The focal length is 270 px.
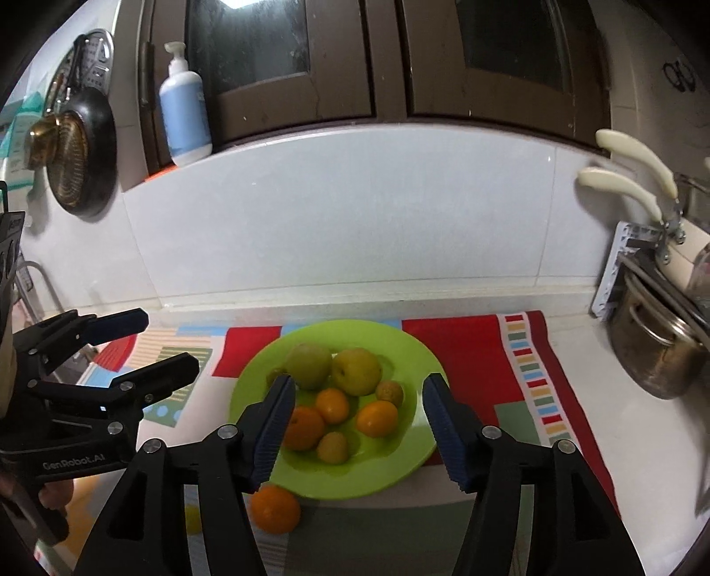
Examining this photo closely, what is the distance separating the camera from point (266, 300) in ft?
1.17

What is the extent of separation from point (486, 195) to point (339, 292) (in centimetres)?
21.7

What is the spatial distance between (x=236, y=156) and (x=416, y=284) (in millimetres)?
268

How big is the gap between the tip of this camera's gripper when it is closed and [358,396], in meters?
0.14

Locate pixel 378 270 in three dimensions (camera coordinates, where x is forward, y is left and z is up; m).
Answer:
(0.332, -0.024, 0.042)

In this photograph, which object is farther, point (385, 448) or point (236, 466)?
point (385, 448)

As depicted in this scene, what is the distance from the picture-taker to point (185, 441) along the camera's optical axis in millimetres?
221

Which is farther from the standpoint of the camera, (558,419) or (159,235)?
(159,235)

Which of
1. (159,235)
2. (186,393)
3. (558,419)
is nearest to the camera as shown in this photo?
(558,419)

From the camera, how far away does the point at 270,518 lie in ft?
0.46

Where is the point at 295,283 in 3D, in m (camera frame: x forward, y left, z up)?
(0.346, 0.082, 0.027)

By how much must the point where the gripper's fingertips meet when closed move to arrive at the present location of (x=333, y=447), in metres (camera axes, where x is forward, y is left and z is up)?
(0.069, 0.021, -0.079)

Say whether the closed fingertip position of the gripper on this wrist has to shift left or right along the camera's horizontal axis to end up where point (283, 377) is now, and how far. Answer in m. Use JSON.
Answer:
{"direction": "left", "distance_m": 0.034}

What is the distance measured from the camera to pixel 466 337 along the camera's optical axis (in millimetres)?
310

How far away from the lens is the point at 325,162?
25.8cm

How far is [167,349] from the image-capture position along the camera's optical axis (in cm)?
34.5

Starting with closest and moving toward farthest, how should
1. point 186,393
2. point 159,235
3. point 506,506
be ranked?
point 506,506, point 186,393, point 159,235

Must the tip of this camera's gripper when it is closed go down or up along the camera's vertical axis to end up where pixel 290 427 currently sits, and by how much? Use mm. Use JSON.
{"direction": "down", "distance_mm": 65}

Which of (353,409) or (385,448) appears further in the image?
(353,409)

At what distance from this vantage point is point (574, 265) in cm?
30.9

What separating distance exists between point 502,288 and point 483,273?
0.04m

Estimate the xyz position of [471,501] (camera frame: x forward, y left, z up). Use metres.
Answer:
(0.164, -0.091, -0.159)

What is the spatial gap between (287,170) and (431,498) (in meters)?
0.34

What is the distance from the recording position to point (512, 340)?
0.991ft

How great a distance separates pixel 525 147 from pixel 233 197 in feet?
1.13

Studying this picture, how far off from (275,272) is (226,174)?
14.0 centimetres

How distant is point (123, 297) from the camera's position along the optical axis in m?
0.37
